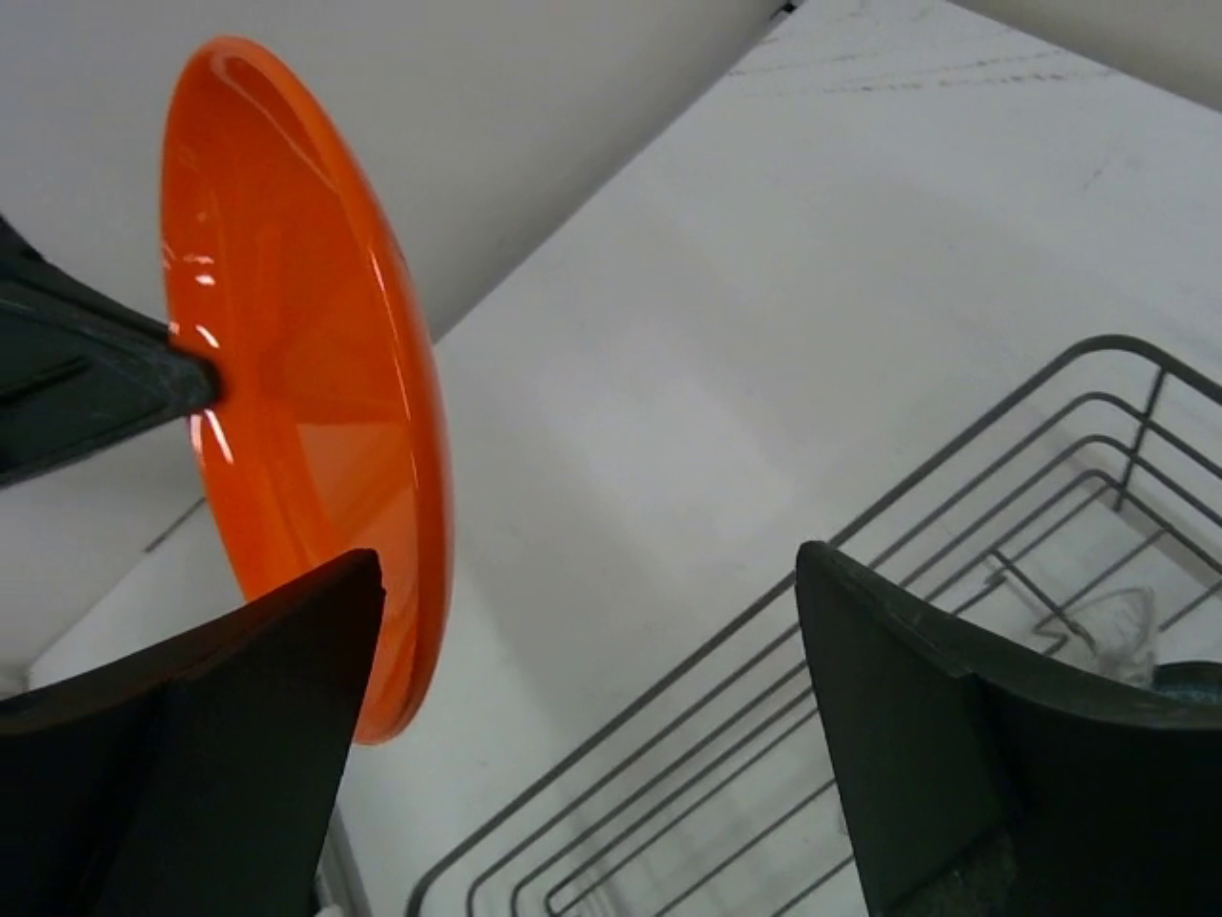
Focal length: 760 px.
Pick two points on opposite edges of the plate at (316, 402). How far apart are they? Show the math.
Real size ~ 13.4 cm
Edge pixels: (243, 39), (378, 741)
Apparent size = sqrt((378 - 243)**2 + (741 - 39)**2) = 715 px
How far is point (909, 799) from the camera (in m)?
0.09
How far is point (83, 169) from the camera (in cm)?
48.7
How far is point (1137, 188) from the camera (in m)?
0.43
